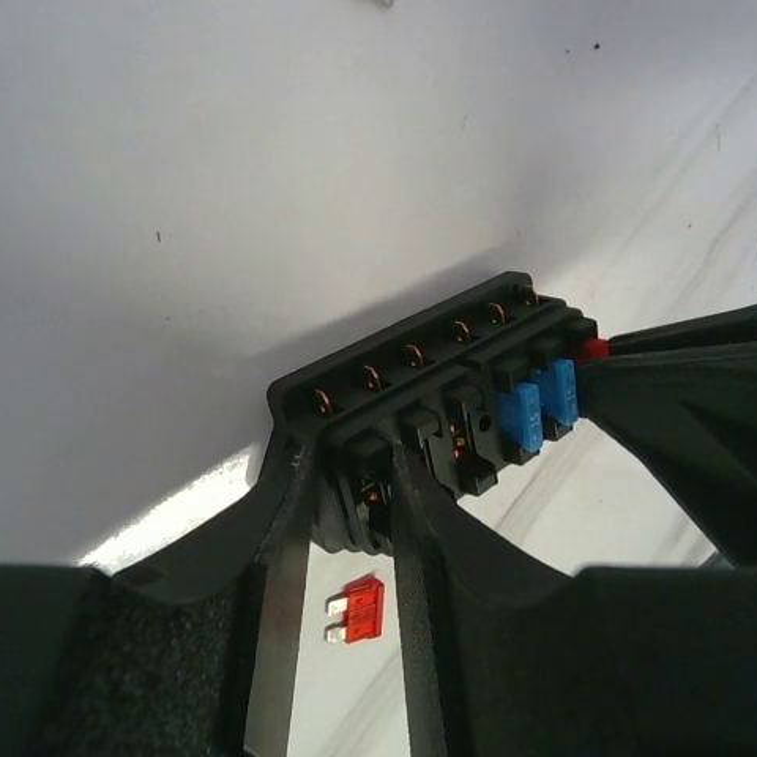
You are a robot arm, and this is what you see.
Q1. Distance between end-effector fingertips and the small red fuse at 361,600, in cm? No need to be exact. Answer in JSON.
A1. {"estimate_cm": 7}

